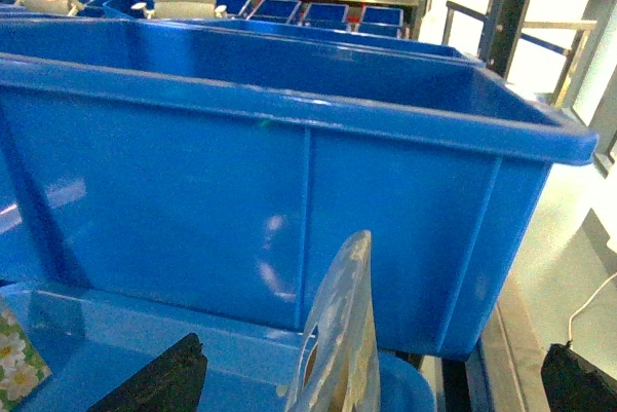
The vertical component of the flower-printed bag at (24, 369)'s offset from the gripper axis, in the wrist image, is 0.119 m down.
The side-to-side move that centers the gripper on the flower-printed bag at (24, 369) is 0.207 m left.
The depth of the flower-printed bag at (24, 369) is 0.255 m.
